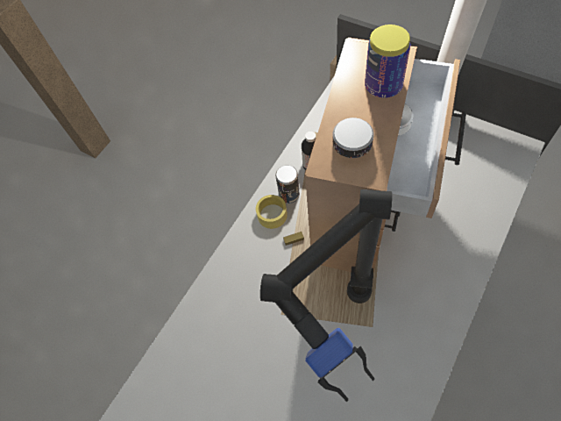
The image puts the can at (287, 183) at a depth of 142 cm.
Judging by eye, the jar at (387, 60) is 99 cm from the camera.
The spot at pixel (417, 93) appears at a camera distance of 121 cm.
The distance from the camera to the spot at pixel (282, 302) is 90 cm.
